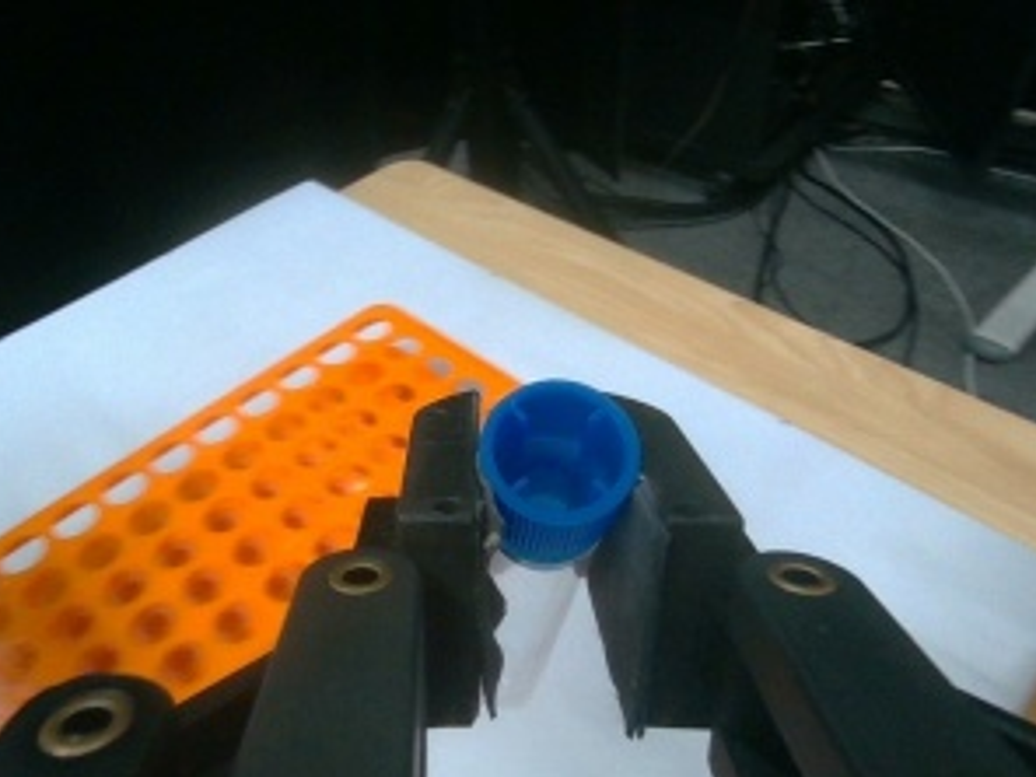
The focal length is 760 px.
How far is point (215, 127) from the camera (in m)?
1.200
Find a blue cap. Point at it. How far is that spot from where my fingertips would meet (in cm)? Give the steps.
Where the fingertips would meet: at (520, 463), depth ≈ 11.2 cm
Blue cap: at (561, 446), depth ≈ 8.5 cm
Ahead = object depth - fingertip depth = 8.5 - 11.2 = -2.7 cm
Right of the fingertips ≈ 0.2 cm
Down from the fingertips ≈ -0.3 cm
Total distance = √(ahead² + right² + down²) = √((-2.7)² + 0.2² + (-0.3)²) = 2.7 cm
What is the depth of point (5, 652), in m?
0.267
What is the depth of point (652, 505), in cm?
7.4
